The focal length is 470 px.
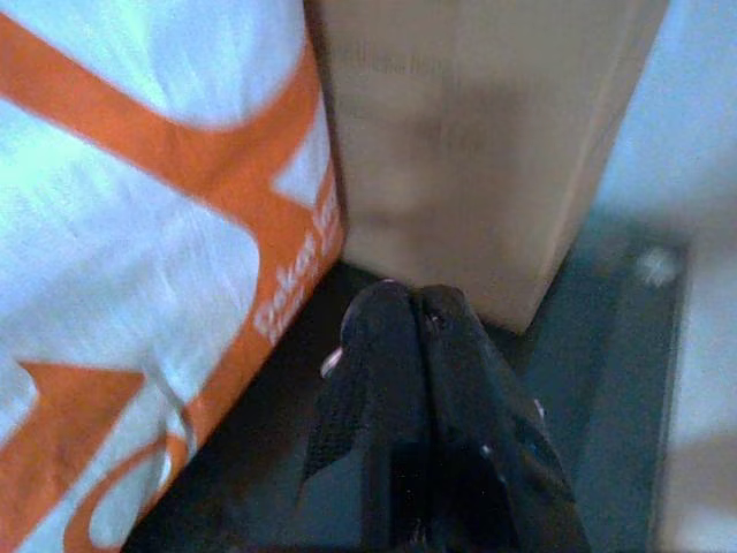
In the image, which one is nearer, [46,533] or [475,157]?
[46,533]

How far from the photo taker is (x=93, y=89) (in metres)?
0.120

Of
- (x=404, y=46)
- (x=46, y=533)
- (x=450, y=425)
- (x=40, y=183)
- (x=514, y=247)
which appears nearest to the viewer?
(x=450, y=425)

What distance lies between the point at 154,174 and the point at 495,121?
14.3cm

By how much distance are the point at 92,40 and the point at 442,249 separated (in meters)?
0.202

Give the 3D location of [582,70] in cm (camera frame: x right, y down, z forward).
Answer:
(8.0, -7.8, 17.6)

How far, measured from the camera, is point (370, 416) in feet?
0.205

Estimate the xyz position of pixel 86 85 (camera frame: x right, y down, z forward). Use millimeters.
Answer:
(-72, -49, 118)

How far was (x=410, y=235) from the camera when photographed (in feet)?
0.933

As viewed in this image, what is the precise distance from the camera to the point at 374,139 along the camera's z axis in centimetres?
25.0

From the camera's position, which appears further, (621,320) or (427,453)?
(621,320)

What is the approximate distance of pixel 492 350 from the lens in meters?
0.072

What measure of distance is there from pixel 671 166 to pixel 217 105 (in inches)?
13.17

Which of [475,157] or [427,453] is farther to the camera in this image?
[475,157]

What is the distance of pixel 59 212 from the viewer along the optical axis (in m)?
0.123

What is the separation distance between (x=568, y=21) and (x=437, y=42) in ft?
0.174

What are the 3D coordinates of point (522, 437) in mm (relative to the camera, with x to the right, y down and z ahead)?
(20, 21, 61)

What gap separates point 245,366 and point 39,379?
0.280 ft

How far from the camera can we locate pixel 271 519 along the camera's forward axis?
21.4 cm

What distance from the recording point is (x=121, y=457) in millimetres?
166

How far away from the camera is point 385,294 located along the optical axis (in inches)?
3.40

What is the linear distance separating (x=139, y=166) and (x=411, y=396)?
0.372 feet

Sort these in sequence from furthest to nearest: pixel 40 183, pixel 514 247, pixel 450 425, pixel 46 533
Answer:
pixel 514 247, pixel 46 533, pixel 40 183, pixel 450 425
